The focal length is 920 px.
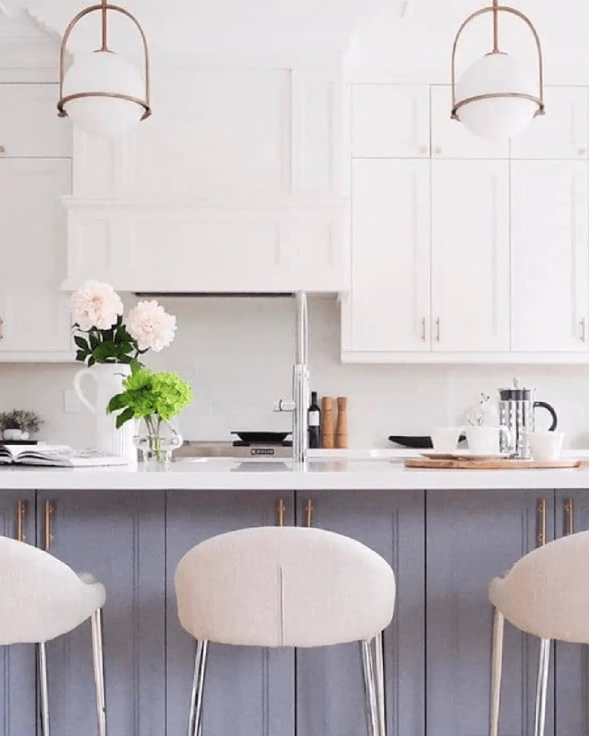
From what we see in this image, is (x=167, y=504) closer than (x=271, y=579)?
No

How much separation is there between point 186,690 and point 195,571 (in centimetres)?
65

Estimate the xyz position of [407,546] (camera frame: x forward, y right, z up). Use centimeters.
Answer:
(227, 28, -45)

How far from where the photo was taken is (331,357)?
4.43m

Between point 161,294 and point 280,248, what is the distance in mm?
580

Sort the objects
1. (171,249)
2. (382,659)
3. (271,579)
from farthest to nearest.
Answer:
(171,249) > (382,659) > (271,579)

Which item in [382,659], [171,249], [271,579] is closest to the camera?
[271,579]

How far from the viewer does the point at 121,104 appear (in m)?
2.21

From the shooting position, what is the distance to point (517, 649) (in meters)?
2.26

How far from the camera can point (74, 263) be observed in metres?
3.98

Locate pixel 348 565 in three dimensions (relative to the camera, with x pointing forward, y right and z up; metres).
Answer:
(1.71, 0.10, -0.37)

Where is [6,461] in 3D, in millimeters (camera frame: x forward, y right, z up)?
(2178, -684, -223)

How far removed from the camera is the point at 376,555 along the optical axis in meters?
1.75

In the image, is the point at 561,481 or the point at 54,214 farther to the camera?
the point at 54,214

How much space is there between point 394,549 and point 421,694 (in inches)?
14.6

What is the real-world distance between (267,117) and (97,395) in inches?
79.7

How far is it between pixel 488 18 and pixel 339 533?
2628 millimetres

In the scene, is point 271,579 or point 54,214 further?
point 54,214

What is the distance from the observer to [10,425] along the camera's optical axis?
4.24m

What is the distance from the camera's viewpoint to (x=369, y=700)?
71.5 inches

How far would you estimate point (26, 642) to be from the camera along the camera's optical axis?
1761 millimetres

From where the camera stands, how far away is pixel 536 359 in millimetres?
4121

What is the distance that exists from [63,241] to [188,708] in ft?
8.05
